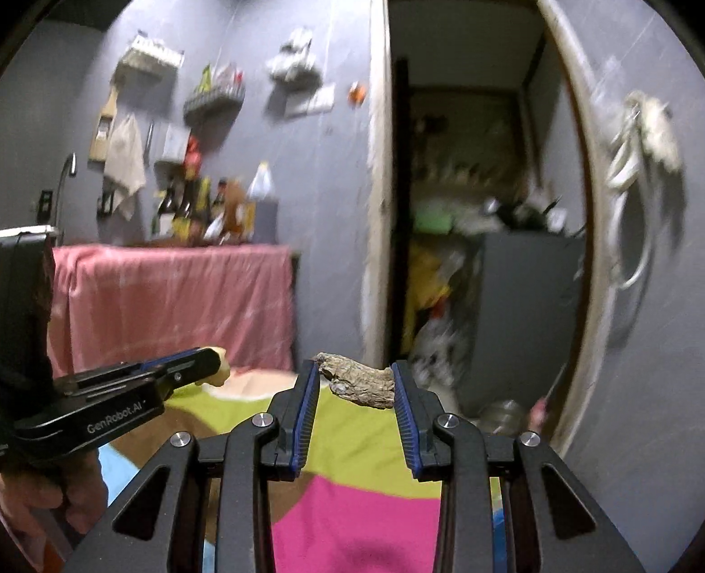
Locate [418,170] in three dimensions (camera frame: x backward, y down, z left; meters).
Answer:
(-1.842, -0.840, -0.477)

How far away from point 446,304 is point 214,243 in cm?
139.5

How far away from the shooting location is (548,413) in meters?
0.758

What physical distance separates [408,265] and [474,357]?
64.2cm

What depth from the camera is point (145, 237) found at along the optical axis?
75.4cm

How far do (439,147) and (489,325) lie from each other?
1.417m

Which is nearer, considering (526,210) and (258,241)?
(258,241)

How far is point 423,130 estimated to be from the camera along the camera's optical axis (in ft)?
5.907

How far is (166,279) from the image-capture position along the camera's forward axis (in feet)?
1.238

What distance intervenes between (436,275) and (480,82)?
1.557m

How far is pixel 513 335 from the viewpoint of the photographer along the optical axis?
973mm

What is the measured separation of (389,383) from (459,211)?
76.31 inches

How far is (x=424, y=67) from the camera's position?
4.772ft

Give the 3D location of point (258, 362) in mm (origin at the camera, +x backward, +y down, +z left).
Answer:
(-621, 182, 226)

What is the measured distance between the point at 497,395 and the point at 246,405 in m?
1.049

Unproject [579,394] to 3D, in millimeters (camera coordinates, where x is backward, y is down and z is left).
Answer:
(-604, 332, -720)

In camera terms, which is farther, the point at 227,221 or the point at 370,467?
the point at 227,221

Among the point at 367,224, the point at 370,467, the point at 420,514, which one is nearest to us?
the point at 420,514

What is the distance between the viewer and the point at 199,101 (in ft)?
2.501

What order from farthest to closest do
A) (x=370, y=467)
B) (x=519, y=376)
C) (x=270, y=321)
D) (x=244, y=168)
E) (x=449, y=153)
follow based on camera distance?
(x=449, y=153), (x=519, y=376), (x=244, y=168), (x=270, y=321), (x=370, y=467)

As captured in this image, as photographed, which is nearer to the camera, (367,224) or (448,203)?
(367,224)

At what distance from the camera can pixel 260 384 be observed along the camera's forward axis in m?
0.419

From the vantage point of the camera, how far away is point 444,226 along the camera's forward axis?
1.733 metres
